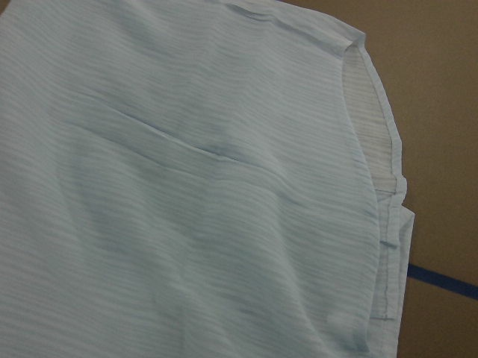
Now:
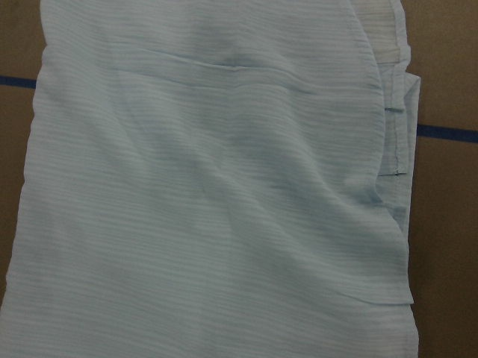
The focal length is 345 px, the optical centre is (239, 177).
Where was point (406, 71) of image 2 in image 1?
[402, 204]
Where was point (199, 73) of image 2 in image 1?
[177, 154]
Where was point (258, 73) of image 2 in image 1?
[246, 170]
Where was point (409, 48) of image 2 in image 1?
[405, 180]
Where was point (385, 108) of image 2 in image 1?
[380, 241]
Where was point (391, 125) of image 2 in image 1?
[383, 261]
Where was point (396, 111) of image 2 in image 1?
[389, 246]
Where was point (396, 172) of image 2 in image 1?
[385, 317]
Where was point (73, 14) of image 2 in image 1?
[36, 48]
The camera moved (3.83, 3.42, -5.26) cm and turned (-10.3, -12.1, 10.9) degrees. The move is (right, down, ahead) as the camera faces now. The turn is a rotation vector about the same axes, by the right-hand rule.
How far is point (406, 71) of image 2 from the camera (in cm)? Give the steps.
Match in image 1: (402, 204)
Lens distortion: small
With the camera's turn undone = (402, 204) rotated by (10.3, 12.1, -10.9) degrees = (501, 98)
Parallax in x = 501 - 406 = 95 px
Pixels from centre = 501 - 239 = 262 px
Depth = (focal length * move right - pixels from centre * move ahead) / parallax = (345 * 3.83 - 262 * (-5.26)) / 95 = (1321.35 - (-1378.12)) / 95 = 2699.47 / 95 = 28.4 cm
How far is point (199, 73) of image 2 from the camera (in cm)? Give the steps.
Match in image 1: (177, 154)
Lens distortion: small
With the camera's turn undone = (177, 154) rotated by (10.3, 12.1, -10.9) degrees = (240, 97)
Parallax in x = 240 - 199 = 41 px
Pixels from centre = 240 - 239 = 1 px
Depth = (focal length * move right - pixels from centre * move ahead) / parallax = (345 * 3.83 - 1 * (-5.26)) / 41 = (1321.35 - (-5.26)) / 41 = 1326.61 / 41 = 32.4 cm
